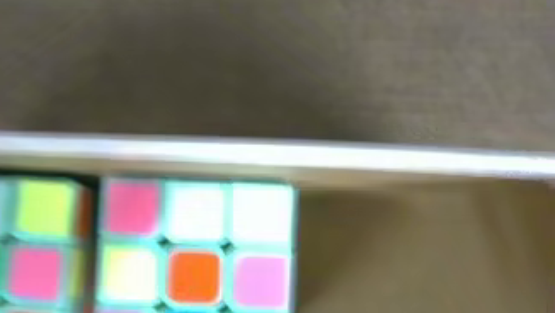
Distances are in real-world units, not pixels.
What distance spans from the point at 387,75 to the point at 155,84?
9.3cm

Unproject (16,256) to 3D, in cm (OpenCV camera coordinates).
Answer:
(-7.7, 2.9, 15.4)

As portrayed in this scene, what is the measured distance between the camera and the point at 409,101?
23.0 centimetres

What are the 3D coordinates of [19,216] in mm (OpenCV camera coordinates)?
(-77, 18, 156)

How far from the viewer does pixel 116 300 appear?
0.154 metres

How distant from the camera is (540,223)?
0.227 m

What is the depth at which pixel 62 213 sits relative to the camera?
0.514 ft

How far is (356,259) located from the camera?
0.717 ft

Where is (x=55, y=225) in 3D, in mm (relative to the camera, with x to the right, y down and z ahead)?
(-66, 20, 156)

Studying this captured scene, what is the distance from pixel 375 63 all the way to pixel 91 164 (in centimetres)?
13.0

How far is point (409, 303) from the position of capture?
0.218 metres

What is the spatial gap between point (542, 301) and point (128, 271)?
0.163 meters

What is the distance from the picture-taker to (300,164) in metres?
0.127

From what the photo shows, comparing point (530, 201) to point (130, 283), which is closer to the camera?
point (130, 283)

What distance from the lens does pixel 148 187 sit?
0.522 feet

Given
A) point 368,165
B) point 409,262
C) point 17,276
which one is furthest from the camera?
point 409,262

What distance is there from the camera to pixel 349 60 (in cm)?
23.1

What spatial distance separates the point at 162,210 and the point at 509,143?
0.145 meters

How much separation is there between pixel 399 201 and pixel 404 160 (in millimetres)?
100

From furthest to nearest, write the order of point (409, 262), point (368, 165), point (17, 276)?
point (409, 262) → point (17, 276) → point (368, 165)

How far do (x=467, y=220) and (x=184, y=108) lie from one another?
4.74 inches

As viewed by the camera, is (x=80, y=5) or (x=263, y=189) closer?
(x=263, y=189)

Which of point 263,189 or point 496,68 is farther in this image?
point 496,68
